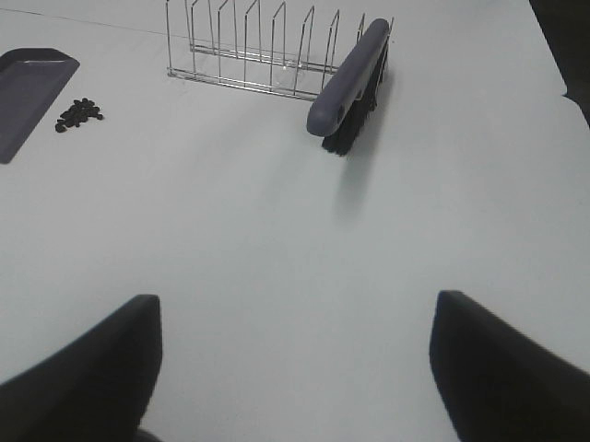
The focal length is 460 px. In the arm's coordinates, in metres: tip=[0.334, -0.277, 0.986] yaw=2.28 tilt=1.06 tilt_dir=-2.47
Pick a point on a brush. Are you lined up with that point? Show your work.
Brush: at (350, 88)
Where the gripper would land if lowered vertically: below the picture
Error right in the picture: about 0.070 m
Error up in the picture: about 0.313 m
Picture right, in the arm's axes = (cos(yaw), sin(yaw)) = (cos(2.28), sin(2.28)) = (-0.651, 0.759)
Picture up, in the arm's axes = (-sin(yaw), cos(yaw)) = (-0.759, -0.651)
Move = error right * picture right + error up * picture up = 0.070 * (-0.651, 0.759) + 0.313 * (-0.759, -0.651) = (-0.283, -0.151) m
Target = tip + move = (0.334, -0.277) + (-0.283, -0.151) = (0.051, -0.428) m
Distance to move = sqrt((-0.283)^2 + (-0.151)^2) = 0.321 m
Lined up (within 0.02 m)? 0.321 >= 0.02, so no
